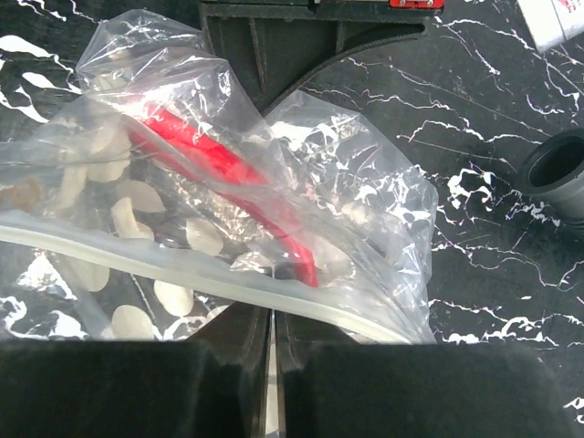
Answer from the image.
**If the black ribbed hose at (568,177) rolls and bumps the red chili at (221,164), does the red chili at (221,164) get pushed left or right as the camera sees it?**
Left.

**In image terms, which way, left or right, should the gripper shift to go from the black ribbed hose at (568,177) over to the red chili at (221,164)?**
Left.

